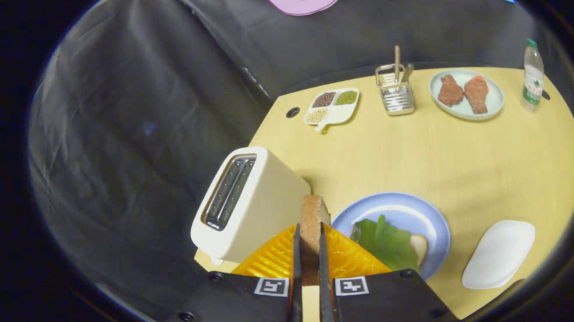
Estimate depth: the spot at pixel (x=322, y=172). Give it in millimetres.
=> 414 mm
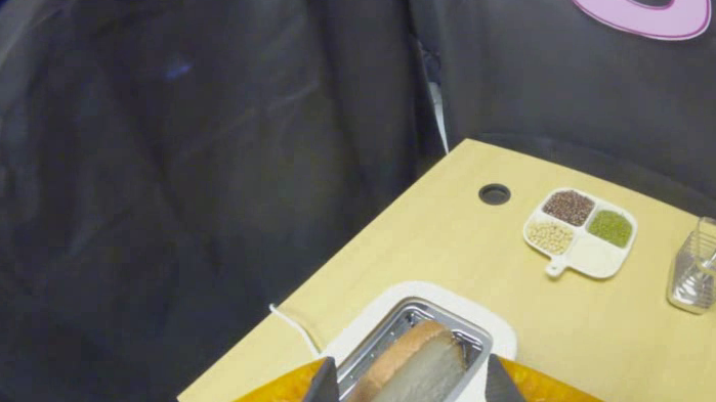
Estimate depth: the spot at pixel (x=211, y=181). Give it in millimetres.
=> 475 mm
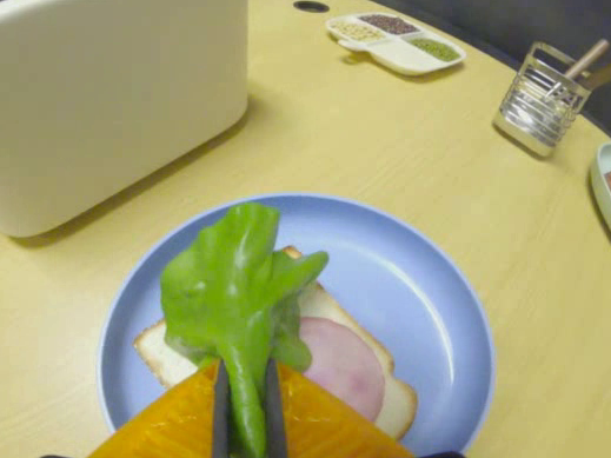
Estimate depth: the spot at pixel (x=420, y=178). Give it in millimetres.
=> 299 mm
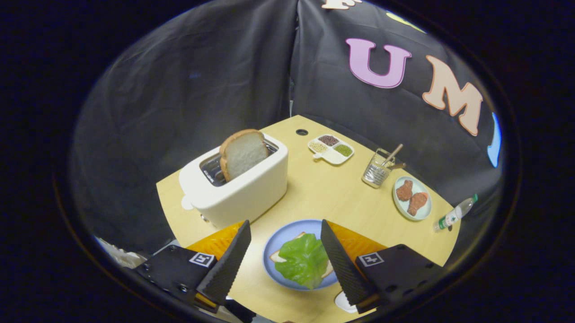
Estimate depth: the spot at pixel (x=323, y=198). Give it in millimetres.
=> 396 mm
